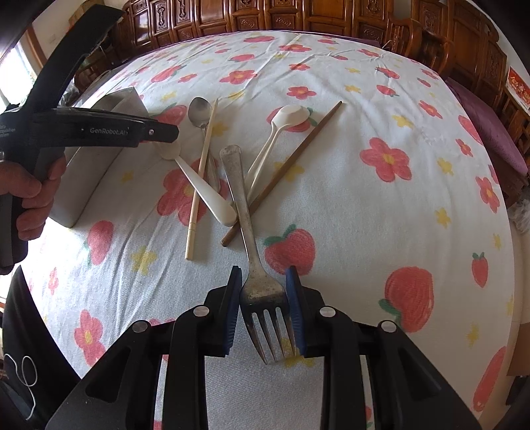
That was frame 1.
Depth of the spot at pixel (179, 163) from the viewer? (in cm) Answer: approximately 17.7cm
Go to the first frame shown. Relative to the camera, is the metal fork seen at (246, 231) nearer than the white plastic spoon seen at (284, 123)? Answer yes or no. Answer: yes
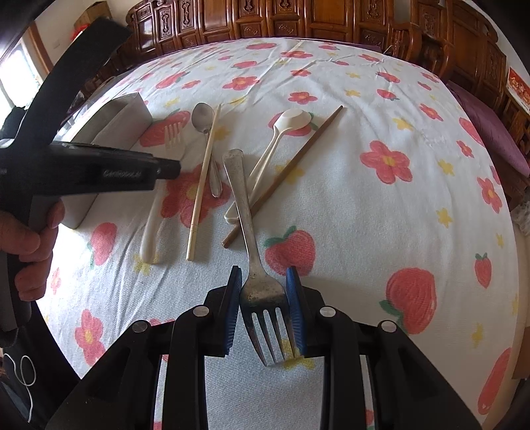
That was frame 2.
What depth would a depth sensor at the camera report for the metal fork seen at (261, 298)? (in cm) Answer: approximately 11.0cm
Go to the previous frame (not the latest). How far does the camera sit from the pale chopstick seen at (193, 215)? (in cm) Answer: approximately 14.9cm
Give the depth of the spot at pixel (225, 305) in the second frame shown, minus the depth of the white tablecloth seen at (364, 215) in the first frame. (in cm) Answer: -5.7cm
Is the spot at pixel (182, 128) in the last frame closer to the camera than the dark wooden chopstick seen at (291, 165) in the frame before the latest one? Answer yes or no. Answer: no
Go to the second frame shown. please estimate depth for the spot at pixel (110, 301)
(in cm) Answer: approximately 13.2cm
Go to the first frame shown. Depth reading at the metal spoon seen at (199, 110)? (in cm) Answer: approximately 20.1cm
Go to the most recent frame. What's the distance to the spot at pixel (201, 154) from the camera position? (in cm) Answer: approximately 19.1cm
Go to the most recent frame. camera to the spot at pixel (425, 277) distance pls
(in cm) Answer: approximately 11.2cm
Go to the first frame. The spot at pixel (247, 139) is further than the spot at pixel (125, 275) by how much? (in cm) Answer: approximately 4.5cm
